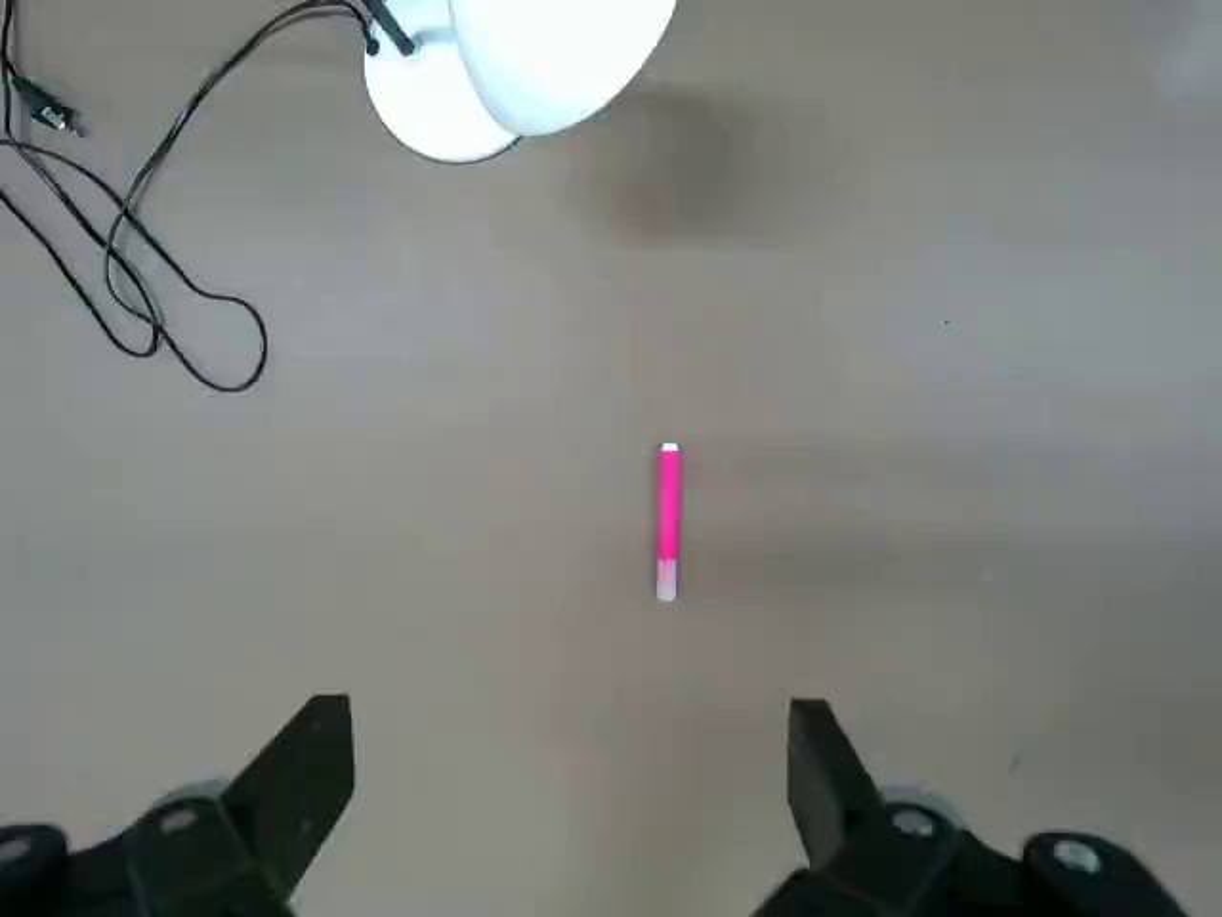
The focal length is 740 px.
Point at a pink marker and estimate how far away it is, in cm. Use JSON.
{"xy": [669, 520], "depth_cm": 61.8}
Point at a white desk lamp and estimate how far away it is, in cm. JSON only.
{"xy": [506, 79], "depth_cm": 32.6}
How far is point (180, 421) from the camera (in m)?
0.608
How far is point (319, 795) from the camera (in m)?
0.125
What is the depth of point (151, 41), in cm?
57.2
